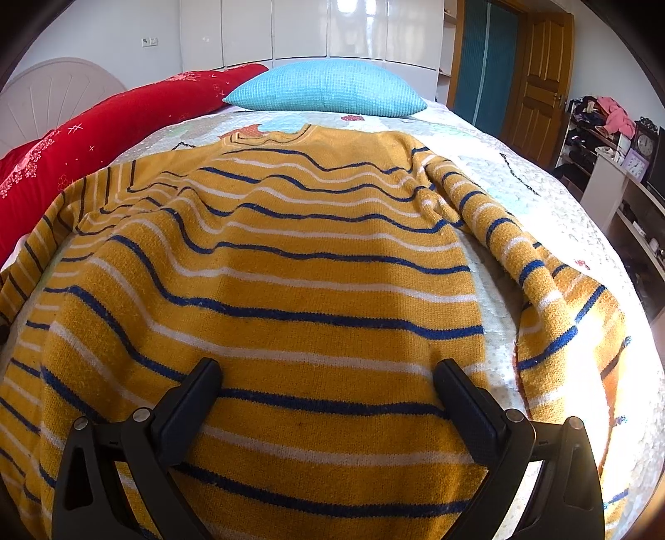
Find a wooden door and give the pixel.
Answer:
(540, 79)

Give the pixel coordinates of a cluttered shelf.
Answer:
(601, 130)

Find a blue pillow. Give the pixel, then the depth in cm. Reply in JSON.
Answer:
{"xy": [328, 87], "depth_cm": 40.0}

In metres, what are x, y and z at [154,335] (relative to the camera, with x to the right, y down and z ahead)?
(-0.087, 0.025, 0.106)

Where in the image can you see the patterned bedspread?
(540, 187)

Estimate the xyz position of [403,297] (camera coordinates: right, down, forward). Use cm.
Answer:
(3.8, 0.6, 12.4)

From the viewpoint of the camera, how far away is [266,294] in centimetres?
12.6

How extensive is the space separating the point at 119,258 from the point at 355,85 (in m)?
0.513

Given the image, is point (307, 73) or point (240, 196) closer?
point (240, 196)

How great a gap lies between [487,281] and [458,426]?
0.102 m

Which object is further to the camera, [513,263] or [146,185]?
[146,185]

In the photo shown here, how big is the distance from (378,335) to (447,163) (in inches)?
7.66

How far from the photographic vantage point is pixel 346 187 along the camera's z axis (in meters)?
0.195

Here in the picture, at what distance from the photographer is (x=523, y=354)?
100 mm

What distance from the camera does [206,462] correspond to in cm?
7.1

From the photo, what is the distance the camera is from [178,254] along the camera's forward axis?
0.137 meters

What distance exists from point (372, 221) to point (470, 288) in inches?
2.99

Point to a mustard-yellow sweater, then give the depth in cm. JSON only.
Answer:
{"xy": [291, 291], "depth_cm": 12.7}

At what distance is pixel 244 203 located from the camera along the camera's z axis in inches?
6.80

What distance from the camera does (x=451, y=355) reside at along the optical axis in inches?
4.14

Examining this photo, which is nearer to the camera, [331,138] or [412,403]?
[412,403]

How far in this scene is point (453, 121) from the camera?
569 millimetres

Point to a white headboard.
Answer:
[50, 100]
